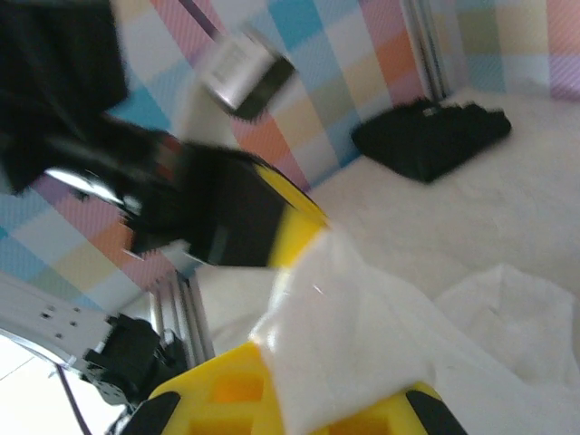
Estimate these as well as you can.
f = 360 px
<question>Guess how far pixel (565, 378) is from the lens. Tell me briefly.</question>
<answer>Around 29.9 centimetres.</answer>
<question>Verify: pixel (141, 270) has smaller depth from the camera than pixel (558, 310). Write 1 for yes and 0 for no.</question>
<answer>0</answer>
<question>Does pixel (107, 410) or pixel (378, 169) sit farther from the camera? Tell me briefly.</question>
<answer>Pixel (378, 169), by depth.</answer>
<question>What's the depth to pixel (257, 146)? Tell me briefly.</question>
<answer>About 73.0 centimetres.</answer>
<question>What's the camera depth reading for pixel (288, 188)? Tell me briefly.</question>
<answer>Maybe 20.8 centimetres.</answer>
